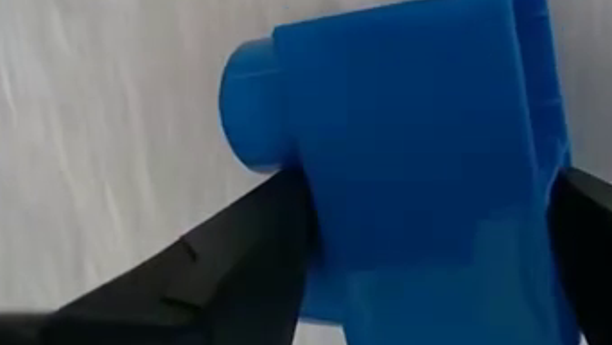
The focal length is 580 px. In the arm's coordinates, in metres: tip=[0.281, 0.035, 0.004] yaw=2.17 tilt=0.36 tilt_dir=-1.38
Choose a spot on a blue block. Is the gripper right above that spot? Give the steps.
Blue block: pixel (419, 168)
Going straight down, the gripper lands at: (428, 201)
Gap right in the image ≈ 0.004 m
Gap up in the image ≈ 0.014 m
Image right, in the arm's axes = (cos(yaw), sin(yaw)) = (cos(2.17), sin(2.17)) = (-0.564, 0.826)
Image up, in the arm's axes = (-sin(yaw), cos(yaw)) = (-0.826, -0.564)
Move = gap right × image right + gap up × image up = 0.004 × (-0.564, 0.826) + 0.014 × (-0.826, -0.564) = (-0.014, -0.005) m
New position = tip + move = (0.281, 0.035) + (-0.014, -0.005) = (0.267, 0.030) m
Distance to move = √((-0.014)² + (-0.005)²) = 0.015 m
Lined up (within 0.02 m)? 0.015 < 0.02, so yes
